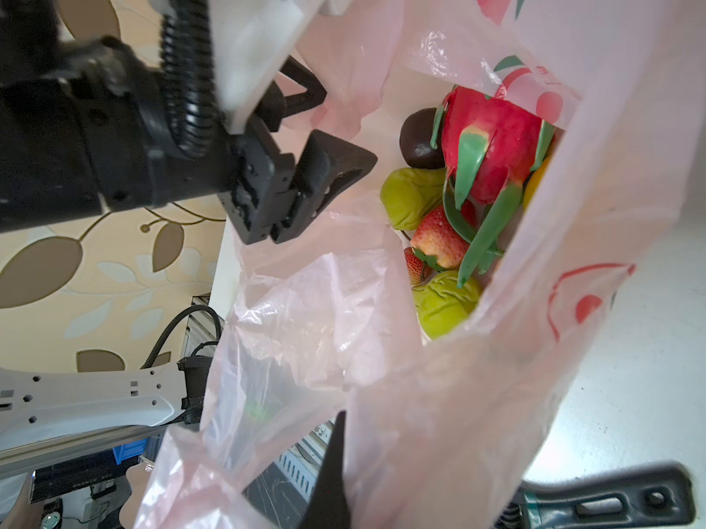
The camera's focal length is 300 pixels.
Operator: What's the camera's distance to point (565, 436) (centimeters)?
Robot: 25.6 centimeters
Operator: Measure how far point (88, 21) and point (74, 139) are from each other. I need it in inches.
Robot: 26.1 inches
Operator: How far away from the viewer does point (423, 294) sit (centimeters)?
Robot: 28.4 centimeters
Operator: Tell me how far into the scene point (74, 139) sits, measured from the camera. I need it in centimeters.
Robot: 10.8 centimeters
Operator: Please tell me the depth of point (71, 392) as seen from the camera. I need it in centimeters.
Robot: 30.1 centimeters
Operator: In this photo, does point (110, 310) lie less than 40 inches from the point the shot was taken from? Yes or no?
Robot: yes
